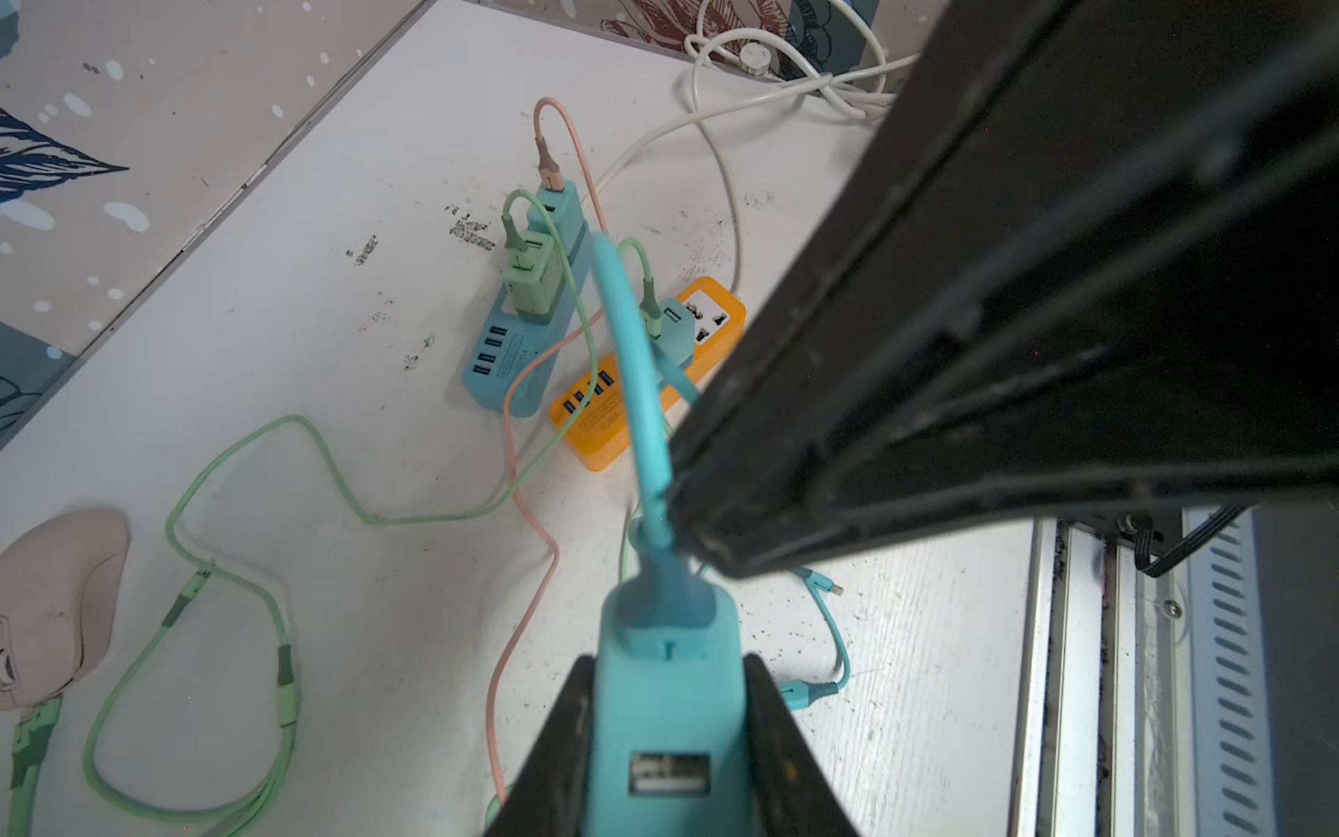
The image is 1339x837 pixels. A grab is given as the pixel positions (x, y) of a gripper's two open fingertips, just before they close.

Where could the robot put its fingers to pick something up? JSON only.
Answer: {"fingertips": [[815, 659], [827, 724]]}

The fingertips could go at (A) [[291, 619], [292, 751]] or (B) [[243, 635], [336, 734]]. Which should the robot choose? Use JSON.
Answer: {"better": "A", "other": "slips"}

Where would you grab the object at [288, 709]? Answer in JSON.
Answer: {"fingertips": [[262, 693], [320, 671]]}

